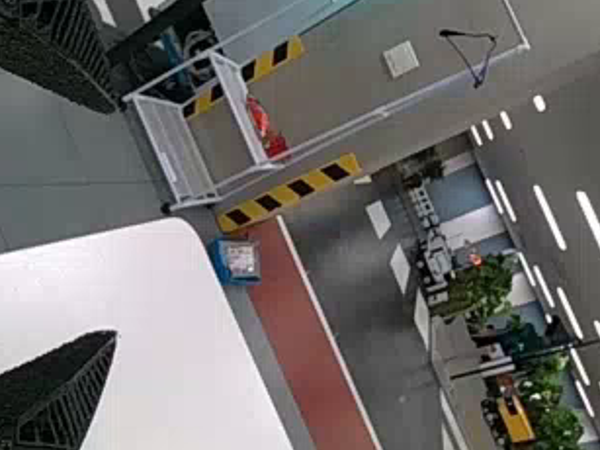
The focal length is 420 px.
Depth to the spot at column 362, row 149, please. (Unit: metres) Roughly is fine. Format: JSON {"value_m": 2.0}
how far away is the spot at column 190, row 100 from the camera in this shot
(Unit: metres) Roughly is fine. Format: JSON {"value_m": 2.2}
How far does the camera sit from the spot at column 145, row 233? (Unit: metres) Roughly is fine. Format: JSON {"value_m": 0.4}
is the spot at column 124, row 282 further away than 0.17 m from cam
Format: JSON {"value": true}
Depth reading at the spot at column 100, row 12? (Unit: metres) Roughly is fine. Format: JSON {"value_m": 2.0}
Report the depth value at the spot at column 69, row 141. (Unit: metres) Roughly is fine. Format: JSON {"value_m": 1.5}
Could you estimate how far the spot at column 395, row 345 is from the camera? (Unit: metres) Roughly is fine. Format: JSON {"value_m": 4.9}
